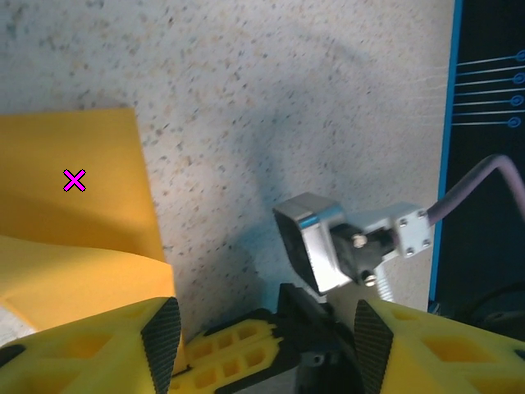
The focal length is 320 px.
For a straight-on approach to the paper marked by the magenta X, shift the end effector 72mm left and 24mm up.
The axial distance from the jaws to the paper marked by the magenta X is 40mm.
